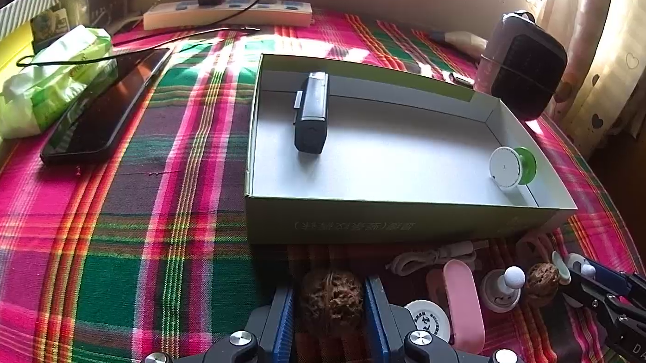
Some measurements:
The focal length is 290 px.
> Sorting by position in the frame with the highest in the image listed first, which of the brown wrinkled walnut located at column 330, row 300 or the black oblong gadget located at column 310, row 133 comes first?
The black oblong gadget
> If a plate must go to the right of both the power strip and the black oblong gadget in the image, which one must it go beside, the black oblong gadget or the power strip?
The black oblong gadget
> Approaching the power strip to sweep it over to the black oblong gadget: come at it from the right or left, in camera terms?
Left
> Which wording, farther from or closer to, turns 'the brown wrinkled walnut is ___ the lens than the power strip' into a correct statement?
Closer to
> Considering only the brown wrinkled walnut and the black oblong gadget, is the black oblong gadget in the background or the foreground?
The background
